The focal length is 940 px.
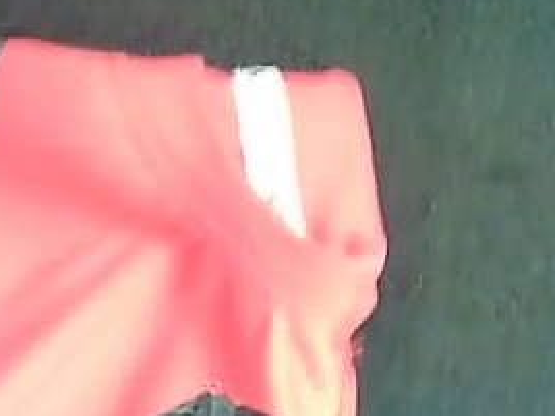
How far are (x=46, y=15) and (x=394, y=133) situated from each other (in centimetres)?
9.4

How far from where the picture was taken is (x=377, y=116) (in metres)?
0.248

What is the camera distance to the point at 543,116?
0.828 feet

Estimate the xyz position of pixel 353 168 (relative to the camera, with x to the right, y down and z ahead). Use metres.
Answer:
(0.020, -0.010, 0.245)

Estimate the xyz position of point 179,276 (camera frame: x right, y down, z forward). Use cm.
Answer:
(-2.3, 1.6, 22.3)

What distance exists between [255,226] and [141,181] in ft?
0.096

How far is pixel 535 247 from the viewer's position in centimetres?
25.2

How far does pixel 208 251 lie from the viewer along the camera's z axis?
0.223 m

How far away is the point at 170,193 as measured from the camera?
22.5 centimetres

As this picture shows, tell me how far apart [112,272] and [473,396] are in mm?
102

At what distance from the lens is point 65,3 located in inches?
9.48

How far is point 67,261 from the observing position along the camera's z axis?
0.223 meters

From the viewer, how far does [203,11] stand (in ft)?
0.801

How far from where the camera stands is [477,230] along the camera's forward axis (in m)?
0.250

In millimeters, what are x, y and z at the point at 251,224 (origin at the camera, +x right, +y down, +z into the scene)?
(-6, 4, 225)

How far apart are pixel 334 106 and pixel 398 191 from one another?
28mm

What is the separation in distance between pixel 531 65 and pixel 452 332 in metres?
0.073

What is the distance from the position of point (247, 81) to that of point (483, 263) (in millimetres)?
79
